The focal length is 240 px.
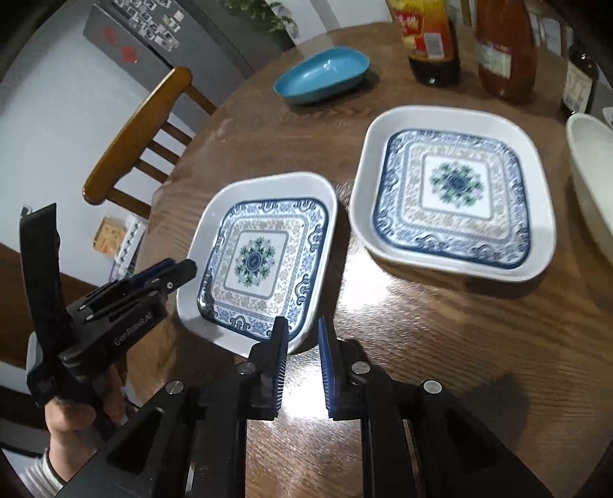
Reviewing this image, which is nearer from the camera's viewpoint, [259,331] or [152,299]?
[152,299]

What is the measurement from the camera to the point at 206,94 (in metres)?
1.03

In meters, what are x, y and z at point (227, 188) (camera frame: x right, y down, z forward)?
(-0.077, -0.074, 0.219)

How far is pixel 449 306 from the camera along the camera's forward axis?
0.12 metres

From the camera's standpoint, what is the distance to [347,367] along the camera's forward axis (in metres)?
0.08

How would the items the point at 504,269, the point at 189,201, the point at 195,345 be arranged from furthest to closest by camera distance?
the point at 189,201 → the point at 195,345 → the point at 504,269

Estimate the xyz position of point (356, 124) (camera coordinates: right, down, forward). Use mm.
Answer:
(52, -139, 205)

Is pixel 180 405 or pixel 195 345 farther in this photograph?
pixel 195 345

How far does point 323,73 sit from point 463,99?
206mm

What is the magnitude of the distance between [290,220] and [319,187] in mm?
34

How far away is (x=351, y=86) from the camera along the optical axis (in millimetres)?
223

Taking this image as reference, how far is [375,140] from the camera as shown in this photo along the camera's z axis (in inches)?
6.91

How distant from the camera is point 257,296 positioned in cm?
17.3

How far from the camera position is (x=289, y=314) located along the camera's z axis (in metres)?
0.16

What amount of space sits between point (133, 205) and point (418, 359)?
2.130ft

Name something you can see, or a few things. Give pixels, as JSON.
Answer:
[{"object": "white bowl", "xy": [592, 180]}]

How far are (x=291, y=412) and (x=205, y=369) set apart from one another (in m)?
0.09

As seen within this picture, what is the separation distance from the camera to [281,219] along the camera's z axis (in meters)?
0.19
